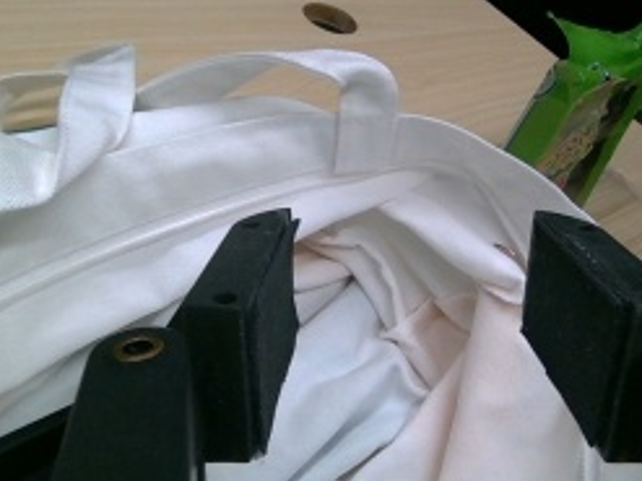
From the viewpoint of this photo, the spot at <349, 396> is twenty-three centimetres away.
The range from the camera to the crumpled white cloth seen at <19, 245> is seventeen centimetres.
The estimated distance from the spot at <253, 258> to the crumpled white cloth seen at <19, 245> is eleven centimetres.
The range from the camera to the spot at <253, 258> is nine centimetres.
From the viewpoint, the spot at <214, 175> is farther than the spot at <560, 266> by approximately twelve centimetres.
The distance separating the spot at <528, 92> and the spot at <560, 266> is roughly forty-eight centimetres.
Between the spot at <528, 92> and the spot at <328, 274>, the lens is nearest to the spot at <328, 274>.
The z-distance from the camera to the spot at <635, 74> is twenty-six centimetres.
